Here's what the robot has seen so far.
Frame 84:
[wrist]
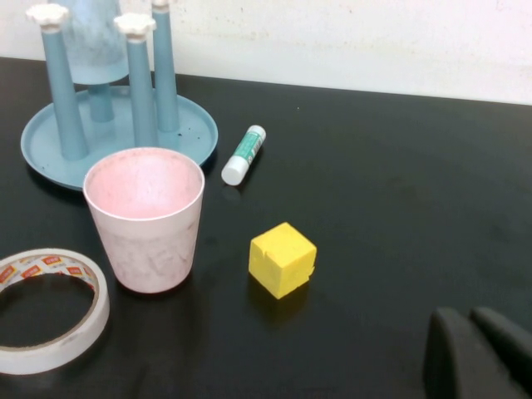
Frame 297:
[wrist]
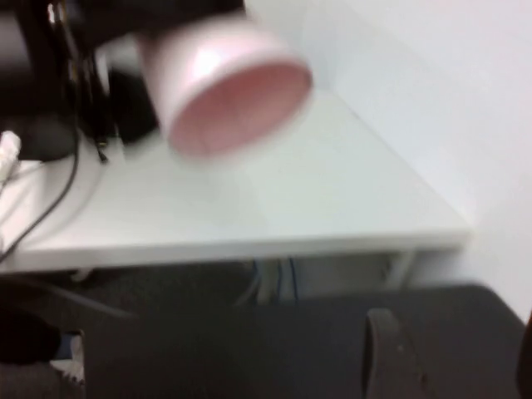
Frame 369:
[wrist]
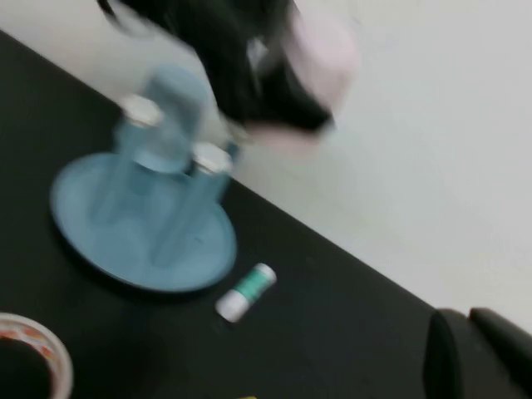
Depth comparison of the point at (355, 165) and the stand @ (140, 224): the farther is the point at (355, 165).
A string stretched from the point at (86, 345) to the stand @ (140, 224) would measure 13.8 centimeters.
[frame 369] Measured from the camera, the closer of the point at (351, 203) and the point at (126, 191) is the point at (126, 191).
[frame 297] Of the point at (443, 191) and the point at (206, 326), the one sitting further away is the point at (443, 191).
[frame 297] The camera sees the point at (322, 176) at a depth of 92.0 centimeters.
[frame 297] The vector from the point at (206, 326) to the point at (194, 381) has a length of 8.2 centimeters.
